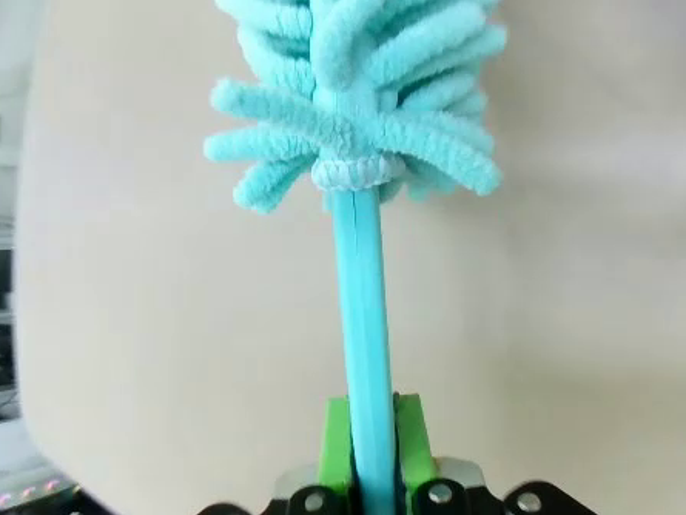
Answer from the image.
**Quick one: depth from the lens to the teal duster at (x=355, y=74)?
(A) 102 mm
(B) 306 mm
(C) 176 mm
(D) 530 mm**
A

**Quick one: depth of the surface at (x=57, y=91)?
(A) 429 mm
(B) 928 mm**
A

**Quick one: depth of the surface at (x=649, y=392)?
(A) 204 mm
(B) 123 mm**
A

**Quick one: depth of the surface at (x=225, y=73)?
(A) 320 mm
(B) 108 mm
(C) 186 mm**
A

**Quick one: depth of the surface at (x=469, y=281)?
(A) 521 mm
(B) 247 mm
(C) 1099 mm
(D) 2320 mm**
B

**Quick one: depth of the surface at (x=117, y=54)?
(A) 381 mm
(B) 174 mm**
A

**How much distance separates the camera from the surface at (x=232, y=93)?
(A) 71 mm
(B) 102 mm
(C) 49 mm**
B

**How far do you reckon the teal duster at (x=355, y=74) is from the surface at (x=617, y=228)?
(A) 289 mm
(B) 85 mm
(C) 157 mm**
C

